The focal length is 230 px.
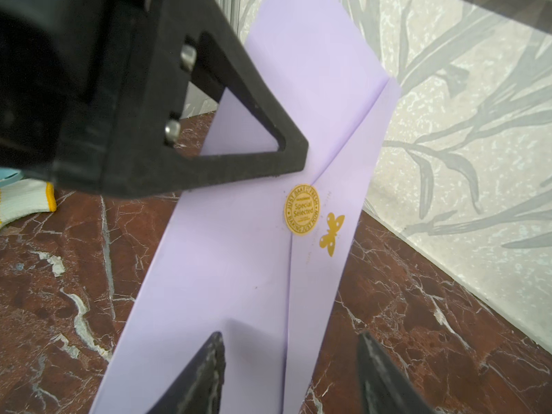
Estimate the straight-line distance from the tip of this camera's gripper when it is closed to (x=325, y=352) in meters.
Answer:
0.263

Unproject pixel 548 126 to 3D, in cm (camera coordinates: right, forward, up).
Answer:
(39.0, 31.0, 10.8)

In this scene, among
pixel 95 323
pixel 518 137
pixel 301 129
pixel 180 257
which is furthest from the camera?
pixel 518 137

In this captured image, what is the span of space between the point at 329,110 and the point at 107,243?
1.206 feet

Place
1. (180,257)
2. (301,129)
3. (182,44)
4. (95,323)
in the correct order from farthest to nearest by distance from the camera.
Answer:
(95,323) > (301,129) > (180,257) > (182,44)

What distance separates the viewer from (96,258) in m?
0.335

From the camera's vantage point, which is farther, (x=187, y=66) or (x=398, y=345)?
(x=398, y=345)

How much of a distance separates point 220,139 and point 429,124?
1.460 ft

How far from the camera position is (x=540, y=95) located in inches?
11.99

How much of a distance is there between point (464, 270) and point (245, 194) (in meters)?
0.553

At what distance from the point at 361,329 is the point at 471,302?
24.9cm

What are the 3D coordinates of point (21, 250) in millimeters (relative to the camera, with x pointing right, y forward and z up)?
(-332, 323, -53)

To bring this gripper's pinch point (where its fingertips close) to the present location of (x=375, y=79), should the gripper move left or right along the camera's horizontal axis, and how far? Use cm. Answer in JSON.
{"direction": "right", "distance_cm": 5.7}

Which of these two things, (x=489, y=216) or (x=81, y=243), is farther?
(x=489, y=216)

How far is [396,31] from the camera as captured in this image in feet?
1.255

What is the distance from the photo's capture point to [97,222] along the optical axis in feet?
1.215

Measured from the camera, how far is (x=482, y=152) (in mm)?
369

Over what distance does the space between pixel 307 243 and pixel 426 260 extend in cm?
44.5

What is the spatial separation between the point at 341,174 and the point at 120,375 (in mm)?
132

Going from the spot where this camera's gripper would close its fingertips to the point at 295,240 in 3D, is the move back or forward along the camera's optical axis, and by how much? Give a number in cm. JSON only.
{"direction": "forward", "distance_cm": 2.8}

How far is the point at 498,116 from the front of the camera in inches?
13.42

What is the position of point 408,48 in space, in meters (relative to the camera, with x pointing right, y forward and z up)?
(0.225, 0.380, 0.250)

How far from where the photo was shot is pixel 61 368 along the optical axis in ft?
0.839

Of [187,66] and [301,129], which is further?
[301,129]

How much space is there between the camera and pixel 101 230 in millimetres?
363

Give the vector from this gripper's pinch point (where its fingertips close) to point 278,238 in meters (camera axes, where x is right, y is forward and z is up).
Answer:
(-0.005, 0.022, 0.037)

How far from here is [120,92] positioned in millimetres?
60
